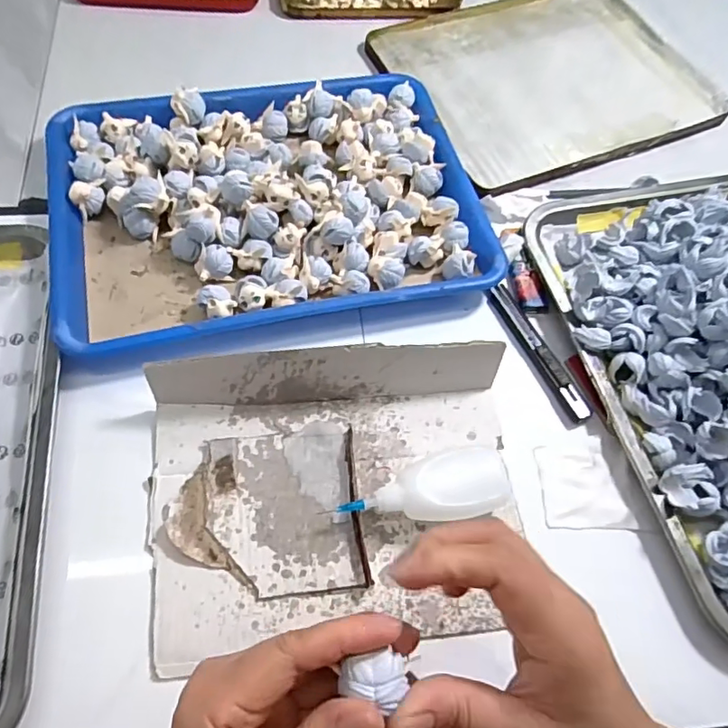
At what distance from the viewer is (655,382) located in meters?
0.38

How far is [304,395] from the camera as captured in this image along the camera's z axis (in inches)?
14.31

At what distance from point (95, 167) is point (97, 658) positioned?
34.7cm

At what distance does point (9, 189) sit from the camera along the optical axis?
447 millimetres

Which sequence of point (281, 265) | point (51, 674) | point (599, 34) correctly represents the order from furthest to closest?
point (599, 34) → point (281, 265) → point (51, 674)

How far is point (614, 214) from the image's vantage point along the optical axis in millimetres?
470

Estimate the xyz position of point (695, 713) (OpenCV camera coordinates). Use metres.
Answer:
(0.195, 0.206, 0.323)

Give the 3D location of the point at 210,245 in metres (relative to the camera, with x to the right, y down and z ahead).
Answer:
(-0.114, -0.087, 0.392)

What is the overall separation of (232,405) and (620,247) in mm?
326

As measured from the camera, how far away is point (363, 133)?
468mm

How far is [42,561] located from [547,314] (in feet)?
1.26

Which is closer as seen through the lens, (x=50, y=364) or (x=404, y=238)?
(x=50, y=364)

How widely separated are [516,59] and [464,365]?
36.5 cm

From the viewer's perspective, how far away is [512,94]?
1.742 ft

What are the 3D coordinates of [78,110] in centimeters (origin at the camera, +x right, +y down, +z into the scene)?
(-23.6, -20.9, 43.7)

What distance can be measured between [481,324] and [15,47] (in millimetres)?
506

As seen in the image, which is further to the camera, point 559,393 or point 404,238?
point 404,238

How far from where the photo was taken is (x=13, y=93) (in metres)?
0.48

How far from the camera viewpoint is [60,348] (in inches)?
13.55

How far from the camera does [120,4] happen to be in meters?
0.56

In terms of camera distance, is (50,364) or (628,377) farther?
(628,377)

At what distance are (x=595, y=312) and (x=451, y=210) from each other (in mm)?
134

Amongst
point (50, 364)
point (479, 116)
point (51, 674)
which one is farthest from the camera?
point (479, 116)
